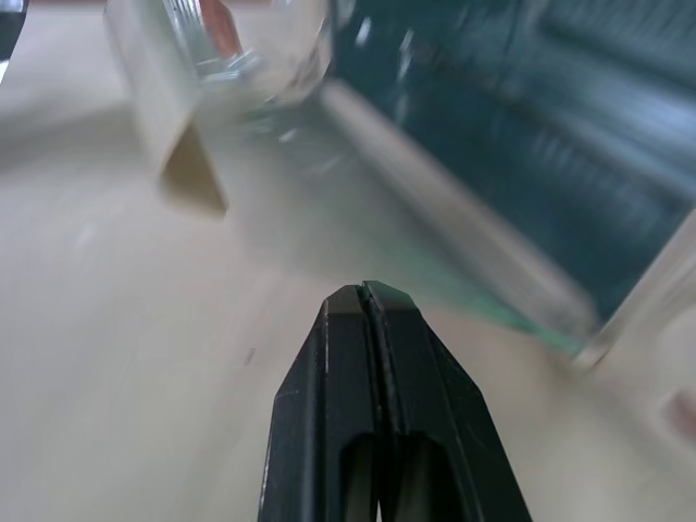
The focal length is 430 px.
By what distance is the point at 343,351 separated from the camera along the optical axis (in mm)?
67

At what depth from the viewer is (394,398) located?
6.1cm

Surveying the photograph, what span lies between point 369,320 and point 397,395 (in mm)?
18

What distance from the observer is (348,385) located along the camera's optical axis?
6.2 cm

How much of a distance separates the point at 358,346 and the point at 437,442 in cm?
1.9

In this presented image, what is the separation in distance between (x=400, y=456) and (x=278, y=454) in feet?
0.055

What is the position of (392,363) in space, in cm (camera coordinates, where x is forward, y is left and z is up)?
(6.5, -0.7, -1.6)

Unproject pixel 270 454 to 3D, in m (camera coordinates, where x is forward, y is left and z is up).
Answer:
(0.058, 0.010, -0.027)

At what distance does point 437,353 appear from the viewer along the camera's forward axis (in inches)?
2.72

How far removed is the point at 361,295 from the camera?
0.087m

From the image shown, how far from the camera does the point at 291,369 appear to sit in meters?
0.070

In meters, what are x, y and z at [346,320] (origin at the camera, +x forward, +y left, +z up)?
(0.074, -0.001, -0.010)

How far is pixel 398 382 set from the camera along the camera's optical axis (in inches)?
2.45

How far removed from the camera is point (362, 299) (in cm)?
8.5

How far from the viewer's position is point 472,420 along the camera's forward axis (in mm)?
60
